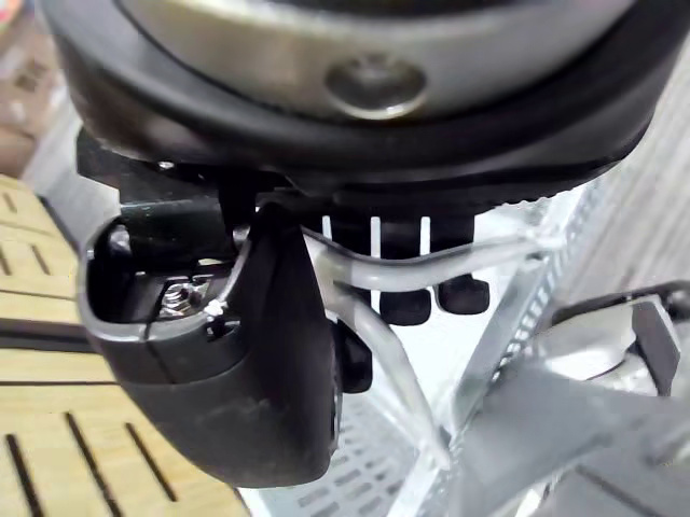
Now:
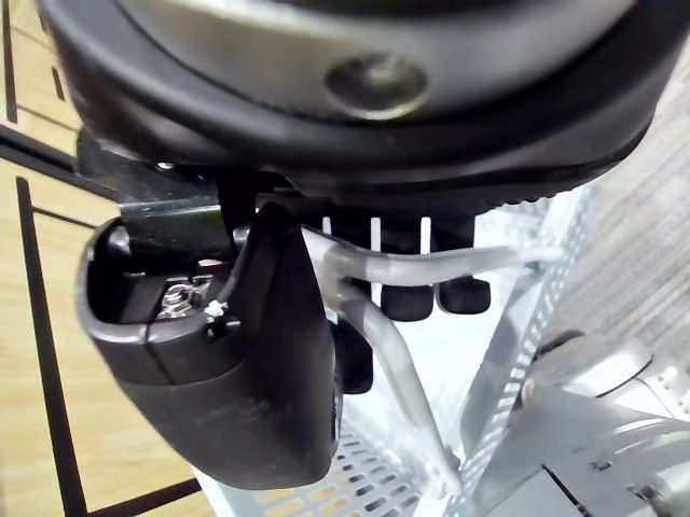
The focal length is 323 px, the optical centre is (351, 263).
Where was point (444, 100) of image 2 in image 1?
on the gripper
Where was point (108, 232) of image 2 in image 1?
on the gripper
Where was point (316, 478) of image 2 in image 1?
on the gripper
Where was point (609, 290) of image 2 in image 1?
hidden
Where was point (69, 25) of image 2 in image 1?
on the gripper
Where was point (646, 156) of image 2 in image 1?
hidden
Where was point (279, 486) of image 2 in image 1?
on the gripper
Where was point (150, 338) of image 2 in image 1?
on the gripper
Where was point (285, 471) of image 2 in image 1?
on the gripper
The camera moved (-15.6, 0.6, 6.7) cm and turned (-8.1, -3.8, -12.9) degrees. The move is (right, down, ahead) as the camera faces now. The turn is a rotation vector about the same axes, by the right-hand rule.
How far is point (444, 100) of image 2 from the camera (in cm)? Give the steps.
In image 1: it moves with the camera, so can't triangulate
Depth ≈ 4.8 cm
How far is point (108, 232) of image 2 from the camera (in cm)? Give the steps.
In image 1: it moves with the camera, so can't triangulate
Depth ≈ 6.0 cm
